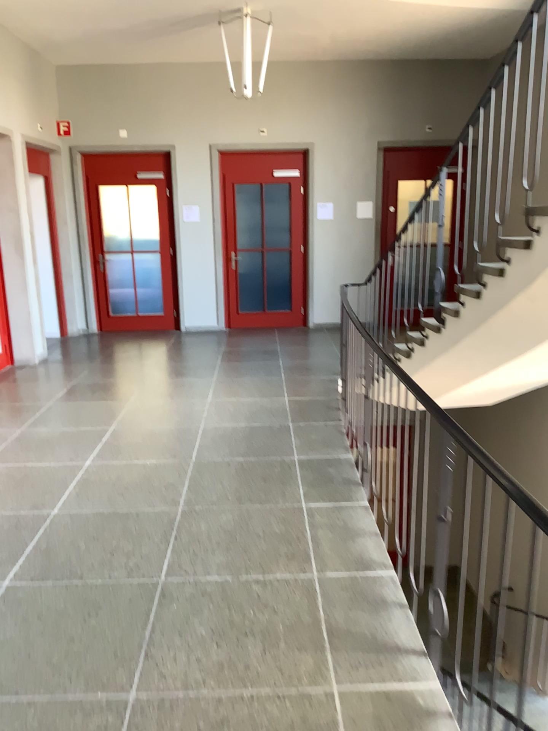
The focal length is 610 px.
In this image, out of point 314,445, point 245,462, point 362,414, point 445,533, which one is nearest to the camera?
point 445,533

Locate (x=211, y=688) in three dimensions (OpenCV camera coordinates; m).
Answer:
(-0.21, 1.14, 2.09)

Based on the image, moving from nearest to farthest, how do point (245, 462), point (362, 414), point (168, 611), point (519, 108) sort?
point (168, 611) → point (519, 108) → point (362, 414) → point (245, 462)

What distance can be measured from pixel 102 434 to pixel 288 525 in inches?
75.0

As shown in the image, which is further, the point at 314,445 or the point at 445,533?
the point at 314,445

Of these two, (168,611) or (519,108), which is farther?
(519,108)

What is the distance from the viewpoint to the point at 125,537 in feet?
10.1

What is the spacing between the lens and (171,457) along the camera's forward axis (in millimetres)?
4086

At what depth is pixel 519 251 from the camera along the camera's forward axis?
3.14 m

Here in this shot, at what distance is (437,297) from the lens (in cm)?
442

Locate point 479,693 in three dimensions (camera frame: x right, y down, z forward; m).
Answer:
(0.60, 0.97, 1.76)

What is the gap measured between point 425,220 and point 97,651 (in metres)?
3.52

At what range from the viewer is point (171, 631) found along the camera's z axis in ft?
7.81

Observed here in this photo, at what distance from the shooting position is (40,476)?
3.79 m

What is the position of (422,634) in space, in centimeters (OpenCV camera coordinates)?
(57, 106, 233)

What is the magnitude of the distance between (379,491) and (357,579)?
60cm

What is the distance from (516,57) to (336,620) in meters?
2.76

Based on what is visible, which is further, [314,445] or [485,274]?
[314,445]

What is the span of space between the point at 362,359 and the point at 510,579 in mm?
1911

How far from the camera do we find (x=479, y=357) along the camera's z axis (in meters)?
4.16

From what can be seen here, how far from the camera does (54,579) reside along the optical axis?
8.90ft

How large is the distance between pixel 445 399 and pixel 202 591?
9.51ft

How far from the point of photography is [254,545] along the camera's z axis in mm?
2990
